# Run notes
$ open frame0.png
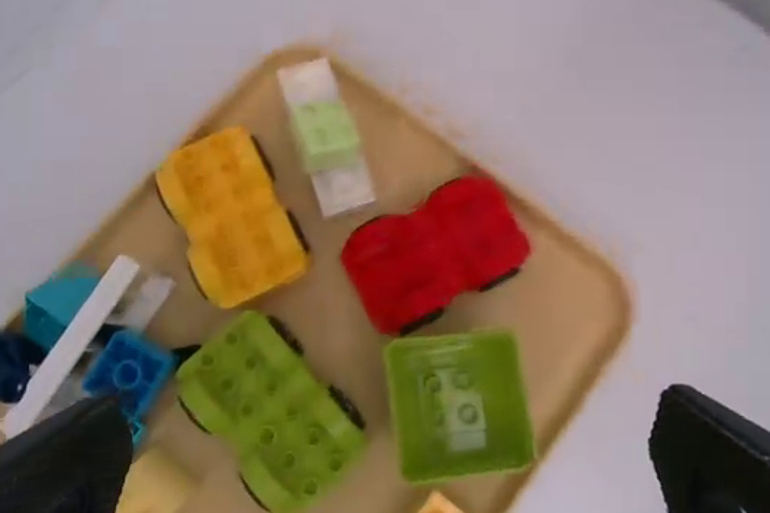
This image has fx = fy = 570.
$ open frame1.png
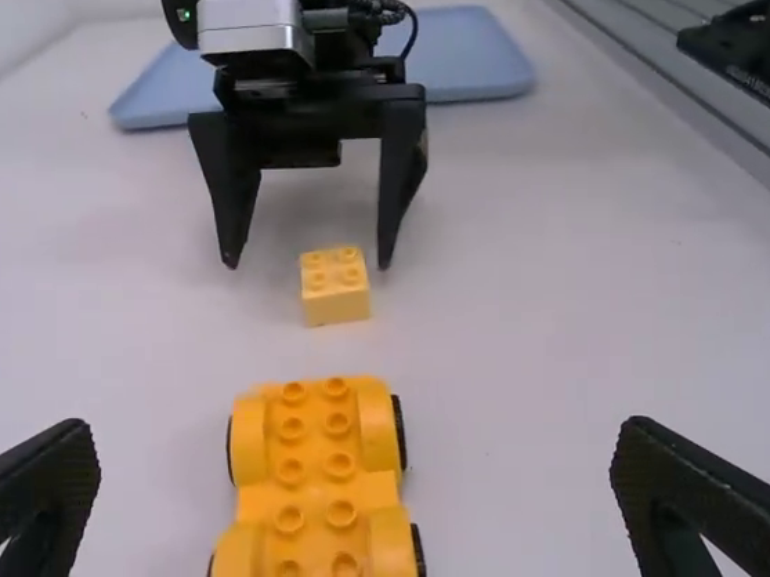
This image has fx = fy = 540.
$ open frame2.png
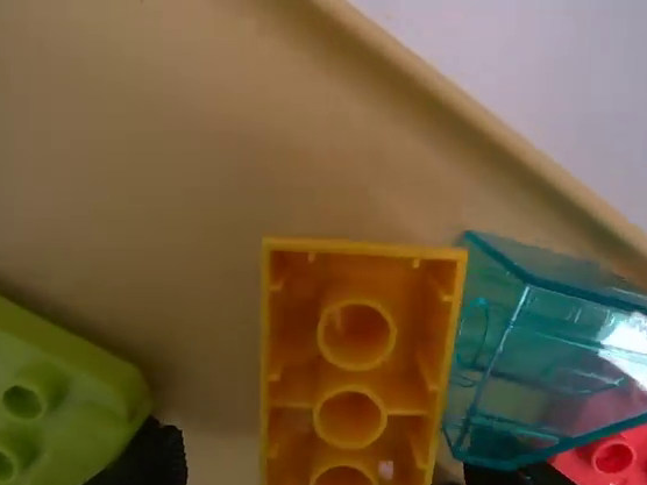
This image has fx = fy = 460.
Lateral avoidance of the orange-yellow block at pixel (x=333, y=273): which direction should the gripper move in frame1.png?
right
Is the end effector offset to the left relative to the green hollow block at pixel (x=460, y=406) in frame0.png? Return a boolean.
True
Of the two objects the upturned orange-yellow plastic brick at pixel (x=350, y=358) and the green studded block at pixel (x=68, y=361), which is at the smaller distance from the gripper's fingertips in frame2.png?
upturned orange-yellow plastic brick
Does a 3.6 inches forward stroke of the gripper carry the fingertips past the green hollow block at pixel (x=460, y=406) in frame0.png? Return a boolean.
False
